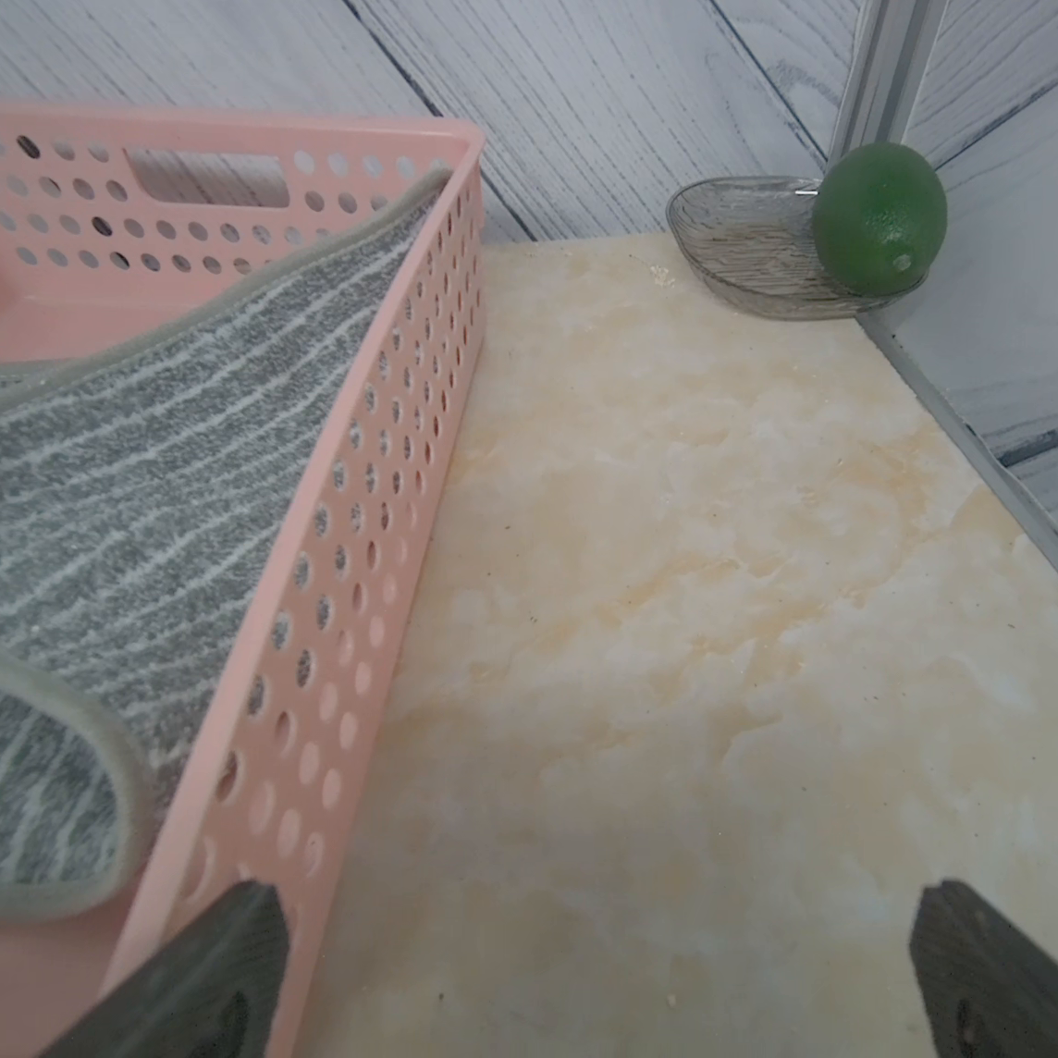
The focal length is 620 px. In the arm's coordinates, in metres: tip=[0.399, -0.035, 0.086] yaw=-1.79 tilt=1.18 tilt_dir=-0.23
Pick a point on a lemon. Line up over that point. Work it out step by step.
Lemon: at (883, 204)
Going straight down, the gripper lands at: (610, 957)
Gap right in the image: about 0.129 m
Gap up in the image: about 0.291 m
Image right, in the arm's axes = (cos(yaw), sin(yaw)) = (cos(-1.79), sin(-1.79)) = (-0.217, -0.976)
Image up, in the arm's axes = (-sin(yaw), cos(yaw)) = (0.976, -0.217)
Move = gap right * image right + gap up * image up = 0.129 * (-0.217, -0.976) + 0.291 * (0.976, -0.217) = (0.256, -0.189) m
New position = tip + move = (0.399, -0.035) + (0.256, -0.189) = (0.655, -0.224) m
Length of the move = sqrt(0.256^2 + (-0.189)^2) = 0.318 m
Lined up already (within 0.02 m)? 0.318 >= 0.02, so no
